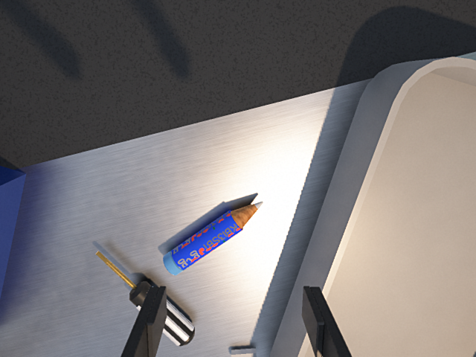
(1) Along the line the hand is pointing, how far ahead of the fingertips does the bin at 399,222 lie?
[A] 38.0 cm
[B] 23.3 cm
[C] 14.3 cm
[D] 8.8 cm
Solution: C
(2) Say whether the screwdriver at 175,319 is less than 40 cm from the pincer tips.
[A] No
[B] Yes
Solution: B
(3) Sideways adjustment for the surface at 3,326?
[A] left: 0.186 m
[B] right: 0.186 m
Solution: A
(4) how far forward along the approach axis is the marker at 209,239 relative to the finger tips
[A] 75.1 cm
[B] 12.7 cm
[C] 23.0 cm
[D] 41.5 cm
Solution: B
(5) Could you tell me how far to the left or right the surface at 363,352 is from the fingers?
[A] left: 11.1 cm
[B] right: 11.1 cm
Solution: B
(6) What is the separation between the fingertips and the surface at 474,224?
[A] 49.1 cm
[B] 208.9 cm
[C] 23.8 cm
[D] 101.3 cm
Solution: C
